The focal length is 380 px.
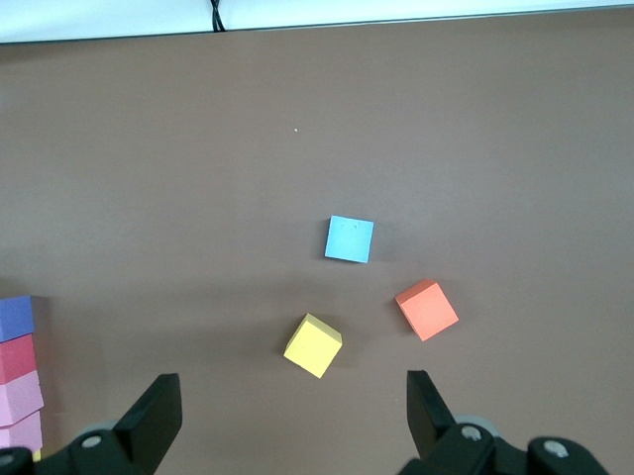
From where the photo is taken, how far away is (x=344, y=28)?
599 millimetres

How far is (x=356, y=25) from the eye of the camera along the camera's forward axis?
598mm

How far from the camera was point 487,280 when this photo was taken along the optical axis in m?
0.597

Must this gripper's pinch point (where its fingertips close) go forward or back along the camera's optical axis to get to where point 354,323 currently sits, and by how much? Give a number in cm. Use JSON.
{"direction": "forward", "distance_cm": 43.7}

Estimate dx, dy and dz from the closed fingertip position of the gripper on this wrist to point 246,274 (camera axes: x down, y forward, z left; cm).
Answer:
(-0.4, 44.0, 10.4)

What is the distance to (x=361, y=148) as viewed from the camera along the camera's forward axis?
1.965ft

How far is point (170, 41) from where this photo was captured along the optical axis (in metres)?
0.606

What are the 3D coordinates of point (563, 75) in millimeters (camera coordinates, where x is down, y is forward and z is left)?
(-255, 592, -380)

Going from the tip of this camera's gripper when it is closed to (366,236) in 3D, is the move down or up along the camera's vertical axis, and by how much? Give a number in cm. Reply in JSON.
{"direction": "up", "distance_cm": 6.4}

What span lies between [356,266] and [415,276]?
3.71 inches

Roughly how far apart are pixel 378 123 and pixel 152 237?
0.401 m

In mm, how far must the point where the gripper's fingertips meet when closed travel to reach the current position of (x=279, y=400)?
485

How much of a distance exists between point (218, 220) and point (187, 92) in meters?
0.209

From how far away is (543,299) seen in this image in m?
0.595

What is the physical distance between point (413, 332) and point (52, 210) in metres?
0.607

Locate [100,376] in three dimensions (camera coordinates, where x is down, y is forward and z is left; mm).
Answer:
(221, 610, 351)

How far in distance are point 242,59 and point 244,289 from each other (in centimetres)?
36.3

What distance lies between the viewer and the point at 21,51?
0.611 m

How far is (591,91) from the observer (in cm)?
59.1

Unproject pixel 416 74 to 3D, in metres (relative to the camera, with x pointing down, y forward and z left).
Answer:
(-0.257, 0.597, -0.152)

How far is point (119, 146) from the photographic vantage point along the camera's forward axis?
60.7cm

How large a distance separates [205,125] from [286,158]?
140 mm
